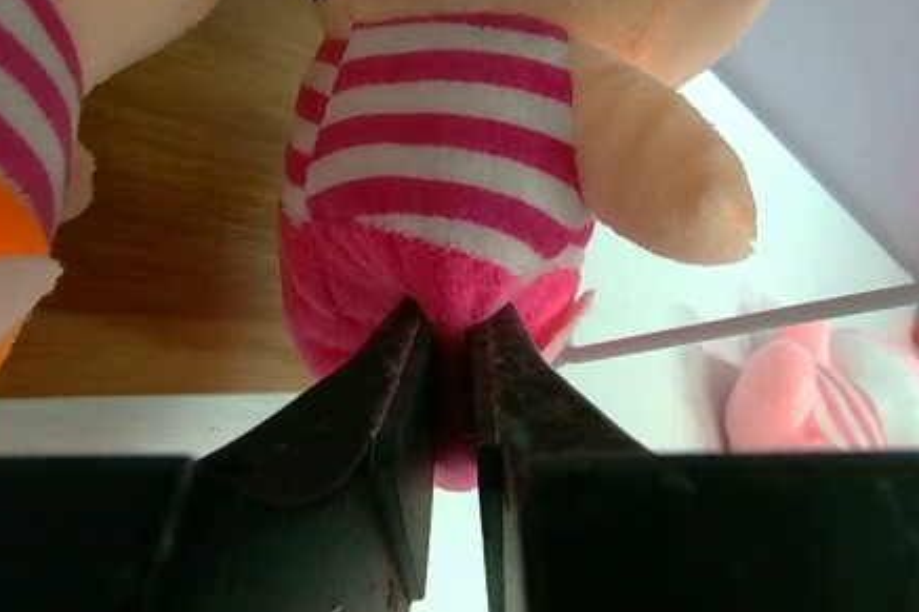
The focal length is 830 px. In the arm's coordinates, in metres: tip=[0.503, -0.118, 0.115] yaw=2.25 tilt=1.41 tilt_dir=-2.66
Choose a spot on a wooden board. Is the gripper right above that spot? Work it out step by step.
Wooden board: at (162, 308)
Spot straight below the gripper: (457, 309)
Gap right in the image: about -0.010 m
Gap up in the image: about 0.018 m
Image right, in the arm's axes = (cos(yaw), sin(yaw)) = (cos(2.25), sin(2.25)) = (-0.628, 0.778)
Image up, in the arm's axes = (-sin(yaw), cos(yaw)) = (-0.778, -0.628)
Move = gap right * image right + gap up * image up = -0.010 * (-0.628, 0.778) + 0.018 * (-0.778, -0.628) = (-0.008, -0.019) m
New position = tip + move = (0.503, -0.118) + (-0.008, -0.019) = (0.495, -0.137) m
Distance to move = sqrt((-0.008)^2 + (-0.019)^2) = 0.021 m
Lined up (within 0.02 m)? 0.021 >= 0.02, so no
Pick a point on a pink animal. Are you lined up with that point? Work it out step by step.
Pink animal: at (817, 388)
Spot straight below the gripper: (457, 309)
Gap right in the image: about 0.318 m
Gap up in the image: about 0.045 m (as if seen from straight overhead; perspective puts the point's pixel below the landing spot)
Image right, in the arm's axes = (cos(yaw), sin(yaw)) = (cos(2.25), sin(2.25)) = (-0.628, 0.778)
Image up, in the arm's axes = (-sin(yaw), cos(yaw)) = (-0.778, -0.628)
Move = gap right * image right + gap up * image up = 0.318 * (-0.628, 0.778) + 0.045 * (-0.778, -0.628) = (-0.235, 0.219) m
New position = tip + move = (0.503, -0.118) + (-0.235, 0.219) = (0.268, 0.101) m
Distance to move = sqrt((-0.235)^2 + 0.219^2) = 0.321 m
Lined up (within 0.02 m)? 0.321 >= 0.02, so no
